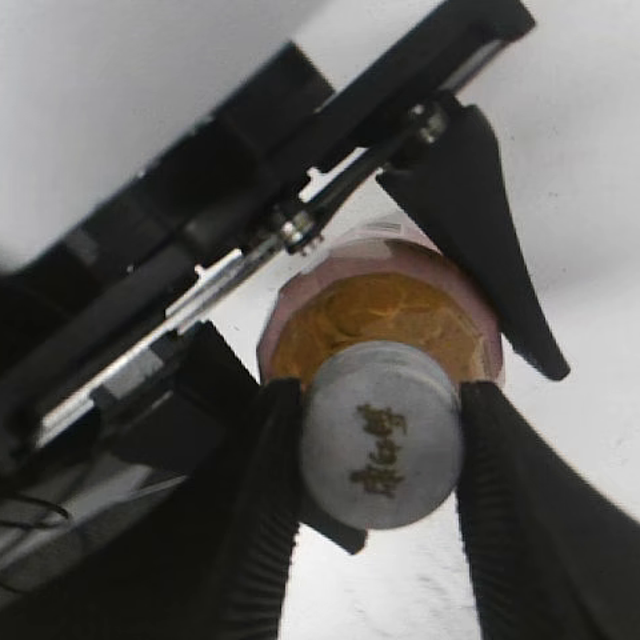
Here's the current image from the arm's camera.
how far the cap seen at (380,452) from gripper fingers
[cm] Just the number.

1.5

